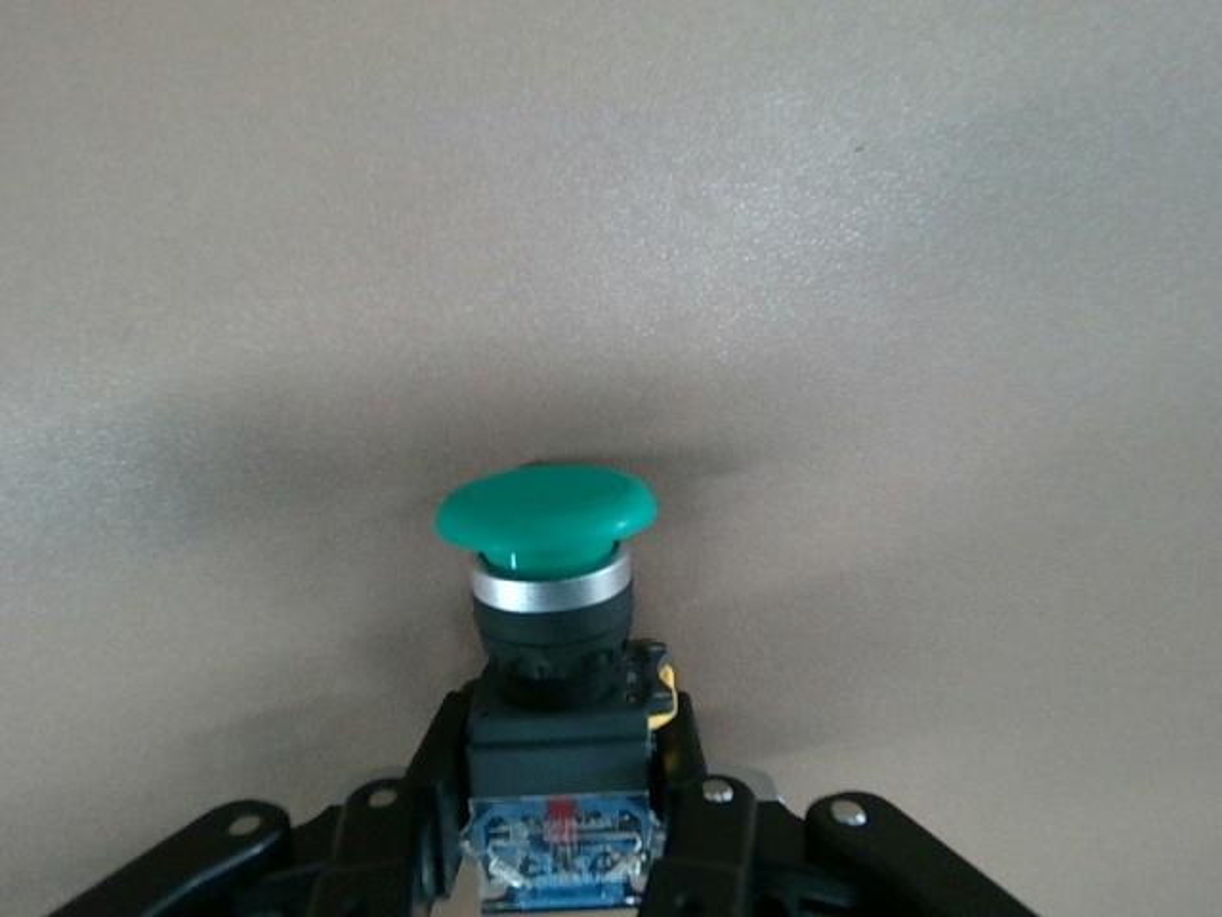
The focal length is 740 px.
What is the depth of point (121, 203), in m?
0.137
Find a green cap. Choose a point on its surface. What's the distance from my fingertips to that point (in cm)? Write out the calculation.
Where the fingertips would meet: pixel (566, 730), depth ≈ 16.4 cm
Green cap: pixel (541, 520), depth ≈ 12.7 cm
Ahead = object depth - fingertip depth = 12.7 - 16.4 = -3.7 cm
Right of the fingertips ≈ -0.2 cm
Down from the fingertips ≈ -5.0 cm
Total distance = sqrt(ahead^2 + right^2 + down^2) = sqrt((-3.7)^2 + (-0.2)^2 + (-5.0)^2) = 6.2 cm
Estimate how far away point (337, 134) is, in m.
0.136
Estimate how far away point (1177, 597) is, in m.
0.154
